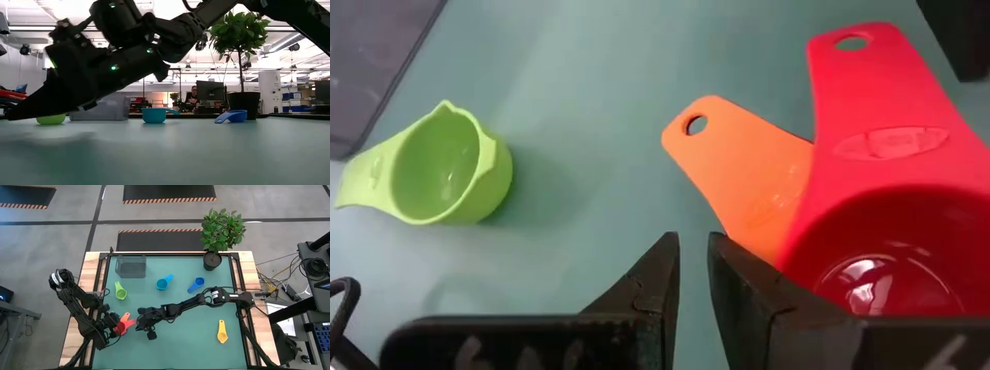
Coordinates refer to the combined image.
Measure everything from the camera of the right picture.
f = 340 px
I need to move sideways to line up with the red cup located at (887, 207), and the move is 54 mm to the right.
